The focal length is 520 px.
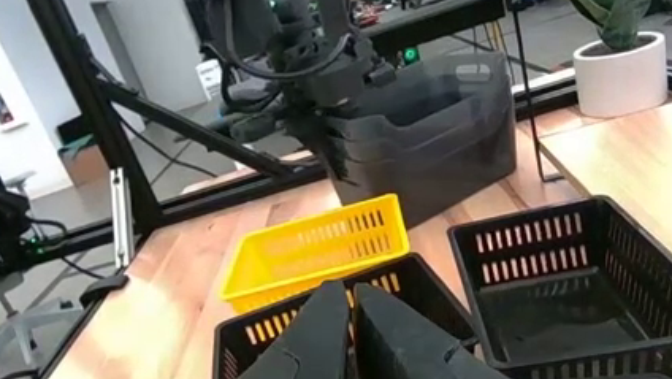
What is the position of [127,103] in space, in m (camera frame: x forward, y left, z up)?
(0.720, 0.298, 0.122)

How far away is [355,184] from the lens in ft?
1.75

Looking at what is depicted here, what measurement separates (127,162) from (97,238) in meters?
0.13

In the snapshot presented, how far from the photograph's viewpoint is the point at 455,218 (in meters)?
0.53

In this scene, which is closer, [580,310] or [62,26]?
[580,310]

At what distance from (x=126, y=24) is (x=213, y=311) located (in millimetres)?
4368

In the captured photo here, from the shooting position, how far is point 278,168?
768 millimetres

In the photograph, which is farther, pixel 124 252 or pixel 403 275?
pixel 124 252

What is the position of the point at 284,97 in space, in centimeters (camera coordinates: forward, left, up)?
(50.5, 5.1, 9.0)

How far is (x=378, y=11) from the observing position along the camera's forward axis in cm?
119.5

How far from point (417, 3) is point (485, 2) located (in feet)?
0.55

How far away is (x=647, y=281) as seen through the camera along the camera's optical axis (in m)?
0.33

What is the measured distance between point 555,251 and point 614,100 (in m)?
0.32

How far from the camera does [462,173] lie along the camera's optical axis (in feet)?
1.78

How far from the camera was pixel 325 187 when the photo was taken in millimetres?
737

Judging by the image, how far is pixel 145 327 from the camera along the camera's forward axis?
20.70 inches

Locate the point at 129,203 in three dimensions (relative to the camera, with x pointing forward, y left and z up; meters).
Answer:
(0.723, 0.299, -0.021)

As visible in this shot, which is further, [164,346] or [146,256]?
[146,256]

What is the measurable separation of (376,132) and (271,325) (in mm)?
215

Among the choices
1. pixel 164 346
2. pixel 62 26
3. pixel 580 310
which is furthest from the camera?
pixel 62 26

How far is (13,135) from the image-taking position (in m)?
4.26

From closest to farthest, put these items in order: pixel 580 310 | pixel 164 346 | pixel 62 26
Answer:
pixel 580 310 → pixel 164 346 → pixel 62 26

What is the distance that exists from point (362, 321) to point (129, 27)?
4.74m
